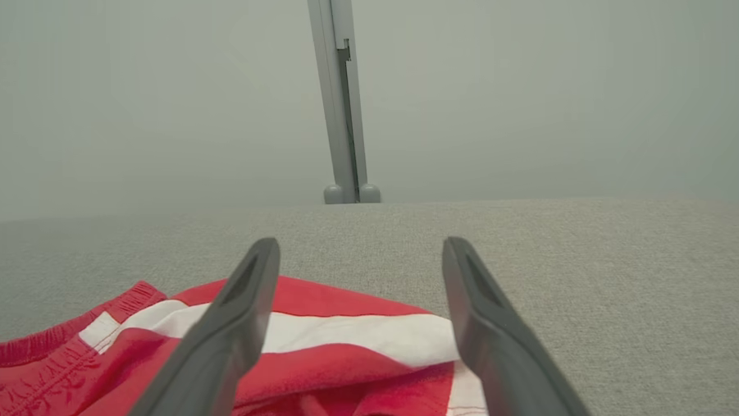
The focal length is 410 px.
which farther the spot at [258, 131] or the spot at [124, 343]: The spot at [258, 131].
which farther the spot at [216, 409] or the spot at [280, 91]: The spot at [280, 91].
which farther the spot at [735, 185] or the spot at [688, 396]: The spot at [735, 185].
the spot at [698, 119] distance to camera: 666 mm.
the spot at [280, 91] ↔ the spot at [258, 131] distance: 91 mm.
